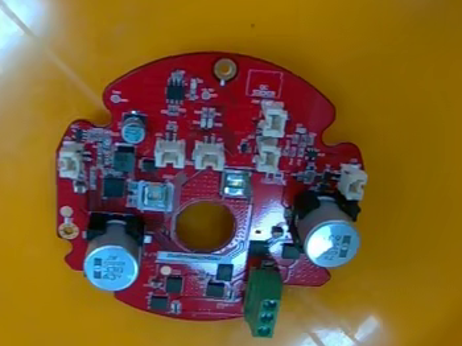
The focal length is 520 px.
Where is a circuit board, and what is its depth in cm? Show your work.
Location: (258, 141)
Edge pixels: (57, 186), (362, 186)
Apparent span = 362 − 57 = 305 px
Actual span ≈ 8.9 cm
Distance from the camera = focal length × actual span / apparent span = 520 × 8.9 / 305 = 15.2 cm
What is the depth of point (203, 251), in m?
0.17
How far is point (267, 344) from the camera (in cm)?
18.1
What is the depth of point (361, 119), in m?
0.16
